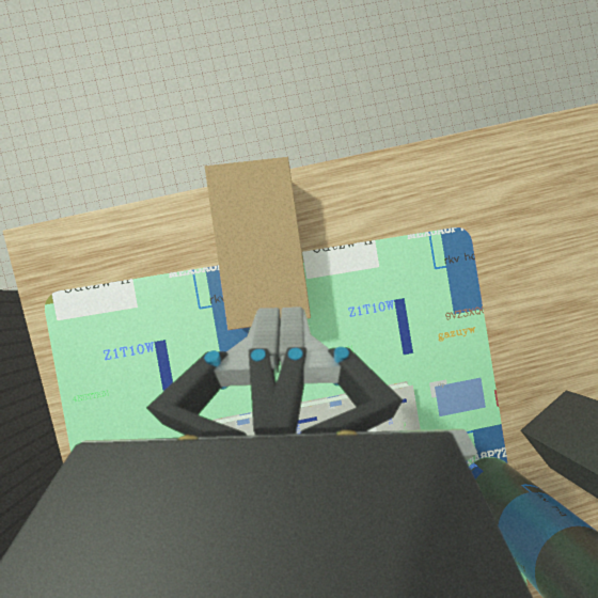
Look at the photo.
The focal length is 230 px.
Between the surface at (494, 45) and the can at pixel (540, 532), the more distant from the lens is the surface at (494, 45).
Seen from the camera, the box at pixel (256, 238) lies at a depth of 203 millimetres.
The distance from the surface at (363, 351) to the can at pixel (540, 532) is 185 millimetres.
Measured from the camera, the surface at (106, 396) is 234 millimetres away.
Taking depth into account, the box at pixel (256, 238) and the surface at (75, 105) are 1544 millimetres apart.
